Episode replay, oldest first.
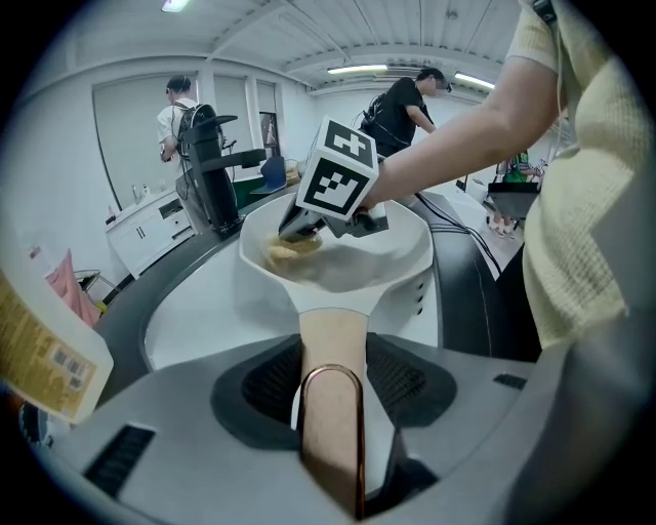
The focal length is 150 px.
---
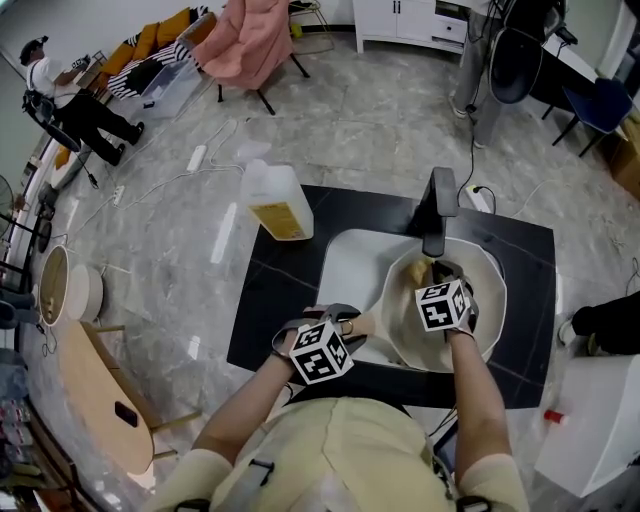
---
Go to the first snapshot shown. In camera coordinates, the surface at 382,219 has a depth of 9.2 in.
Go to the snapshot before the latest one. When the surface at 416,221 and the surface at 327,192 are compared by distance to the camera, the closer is the surface at 327,192.
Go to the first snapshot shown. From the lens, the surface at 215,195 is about 8.5 in away.
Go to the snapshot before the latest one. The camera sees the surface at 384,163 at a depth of 7.0 in.
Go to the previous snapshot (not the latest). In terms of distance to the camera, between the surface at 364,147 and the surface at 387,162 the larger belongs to the surface at 387,162.
